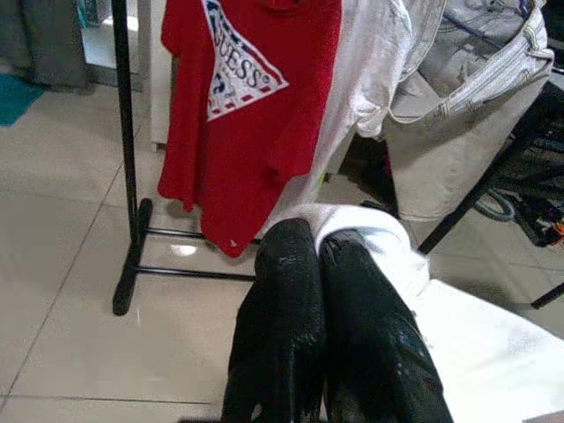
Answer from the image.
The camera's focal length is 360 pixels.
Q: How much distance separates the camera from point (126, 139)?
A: 71.4 cm
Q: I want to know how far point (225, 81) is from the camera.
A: 64.9 cm
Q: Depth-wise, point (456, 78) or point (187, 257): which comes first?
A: point (456, 78)
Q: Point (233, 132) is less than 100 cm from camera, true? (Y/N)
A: Y
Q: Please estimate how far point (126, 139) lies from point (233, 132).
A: 22.1 cm
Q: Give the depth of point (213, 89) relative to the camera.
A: 67.2 cm
